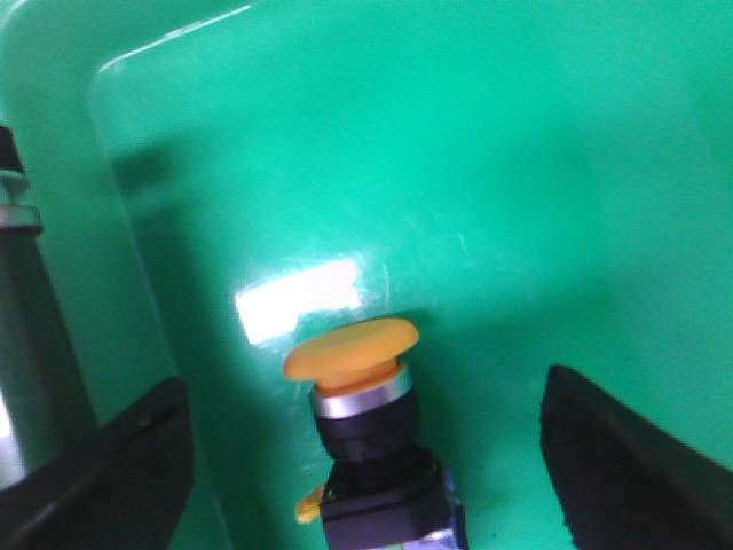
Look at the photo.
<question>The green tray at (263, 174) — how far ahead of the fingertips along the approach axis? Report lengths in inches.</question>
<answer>3.3 inches.</answer>
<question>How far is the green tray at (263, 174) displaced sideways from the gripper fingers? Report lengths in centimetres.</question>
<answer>Approximately 3.6 centimetres to the left.</answer>
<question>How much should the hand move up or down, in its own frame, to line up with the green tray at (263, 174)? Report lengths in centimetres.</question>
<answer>Move the gripper 3.3 centimetres up.</answer>
